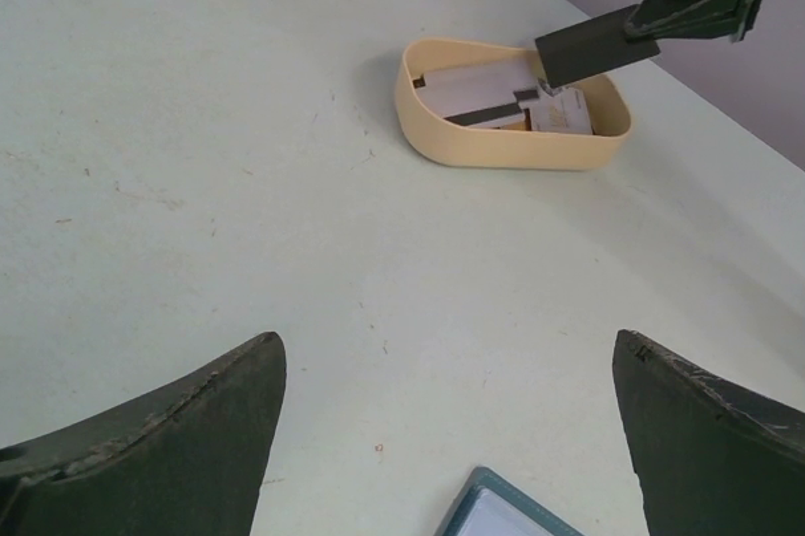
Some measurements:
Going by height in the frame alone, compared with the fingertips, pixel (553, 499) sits lower.
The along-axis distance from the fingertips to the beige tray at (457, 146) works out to 25.0 centimetres.
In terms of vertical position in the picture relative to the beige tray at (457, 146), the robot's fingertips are further down.
